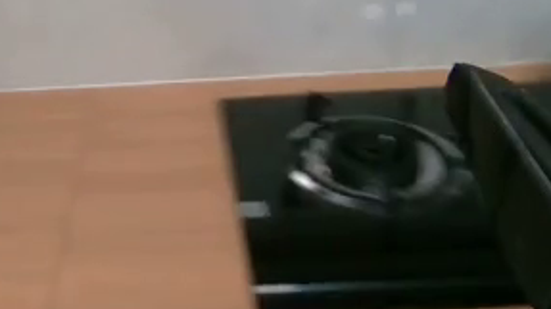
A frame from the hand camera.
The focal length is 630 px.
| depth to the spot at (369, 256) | 652 millimeters |
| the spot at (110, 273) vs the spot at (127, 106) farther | the spot at (127, 106) |
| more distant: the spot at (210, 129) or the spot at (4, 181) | the spot at (210, 129) |
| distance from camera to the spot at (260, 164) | 775 millimeters |
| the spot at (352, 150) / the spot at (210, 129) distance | 195 millimeters |
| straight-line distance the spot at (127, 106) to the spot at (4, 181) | 230 millimeters |
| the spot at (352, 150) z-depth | 779 millimeters |
